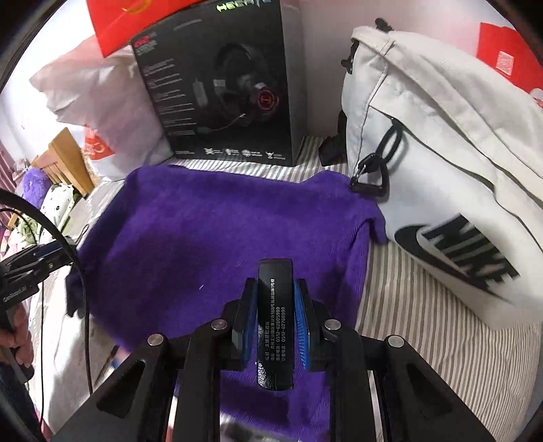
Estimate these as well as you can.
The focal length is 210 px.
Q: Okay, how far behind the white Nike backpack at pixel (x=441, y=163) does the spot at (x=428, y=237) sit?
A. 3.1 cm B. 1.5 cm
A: A
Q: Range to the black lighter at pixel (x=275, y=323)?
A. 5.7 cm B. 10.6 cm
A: B
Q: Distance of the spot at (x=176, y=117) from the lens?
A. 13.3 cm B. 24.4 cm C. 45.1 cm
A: B
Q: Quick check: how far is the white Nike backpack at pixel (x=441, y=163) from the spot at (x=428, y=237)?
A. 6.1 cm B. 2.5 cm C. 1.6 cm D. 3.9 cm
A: A
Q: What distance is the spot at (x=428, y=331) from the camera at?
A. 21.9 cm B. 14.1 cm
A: B
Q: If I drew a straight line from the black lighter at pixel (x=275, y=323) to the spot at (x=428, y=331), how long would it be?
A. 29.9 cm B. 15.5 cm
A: B
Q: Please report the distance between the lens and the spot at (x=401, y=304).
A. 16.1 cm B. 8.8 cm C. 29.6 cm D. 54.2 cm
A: A
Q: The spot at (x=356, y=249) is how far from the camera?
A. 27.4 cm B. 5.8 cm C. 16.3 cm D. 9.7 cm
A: C
